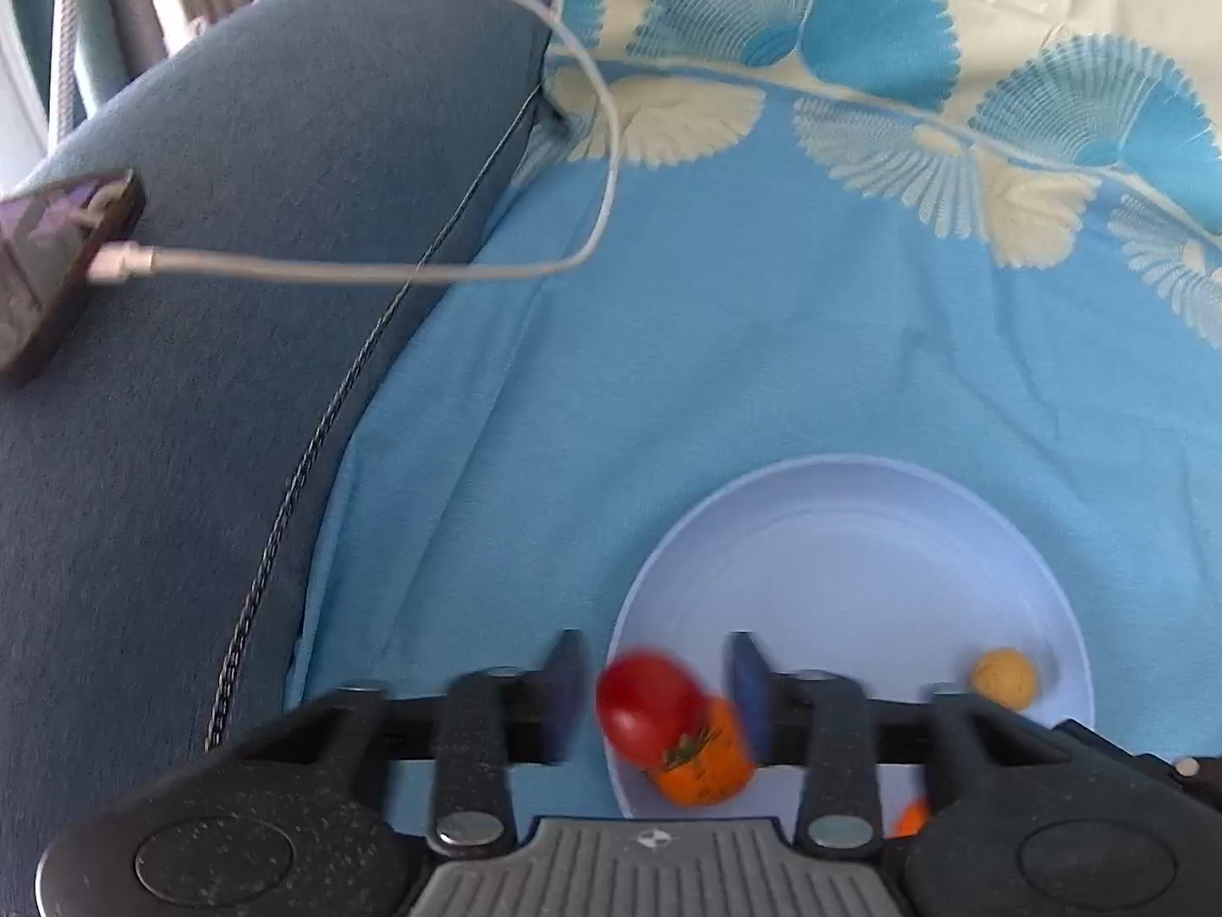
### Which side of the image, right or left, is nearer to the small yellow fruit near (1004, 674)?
right

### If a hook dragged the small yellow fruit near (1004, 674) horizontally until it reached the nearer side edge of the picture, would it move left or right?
right

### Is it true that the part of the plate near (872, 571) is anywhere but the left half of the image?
yes

